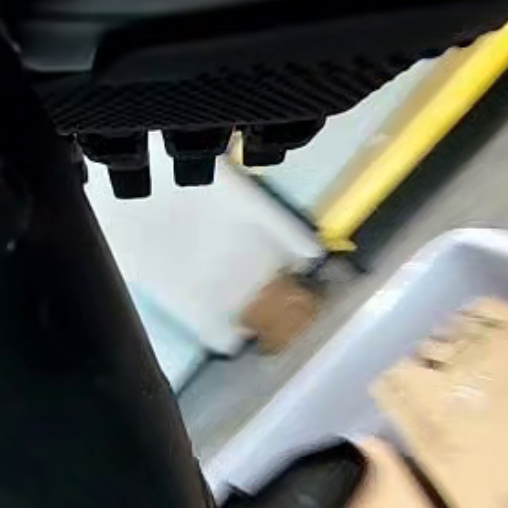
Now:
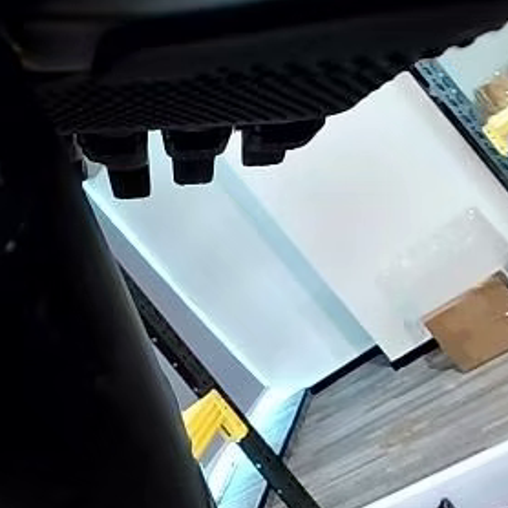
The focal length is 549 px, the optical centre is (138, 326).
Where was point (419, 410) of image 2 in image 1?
[251, 393]
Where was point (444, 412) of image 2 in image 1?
[269, 390]
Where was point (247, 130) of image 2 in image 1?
on the gripper
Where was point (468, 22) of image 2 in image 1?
on the gripper
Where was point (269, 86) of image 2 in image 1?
on the gripper
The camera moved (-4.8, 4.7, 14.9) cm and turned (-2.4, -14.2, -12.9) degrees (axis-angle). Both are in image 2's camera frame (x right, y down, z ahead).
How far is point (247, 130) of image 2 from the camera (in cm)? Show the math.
Same point in image 1: it moves with the camera, so can't triangulate
Estimated depth ≈ 9.8 cm
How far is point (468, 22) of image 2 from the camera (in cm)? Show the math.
Same point in image 1: it moves with the camera, so can't triangulate
Estimated depth ≈ 5.1 cm
